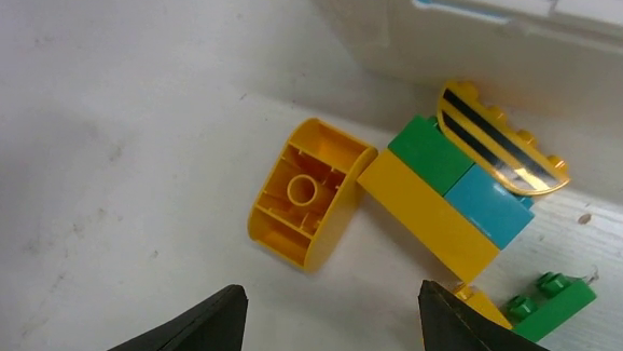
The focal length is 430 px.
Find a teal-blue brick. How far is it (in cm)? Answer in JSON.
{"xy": [485, 202], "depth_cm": 17.1}
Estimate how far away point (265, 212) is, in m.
0.179
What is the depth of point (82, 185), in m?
0.252
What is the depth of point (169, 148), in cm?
23.9
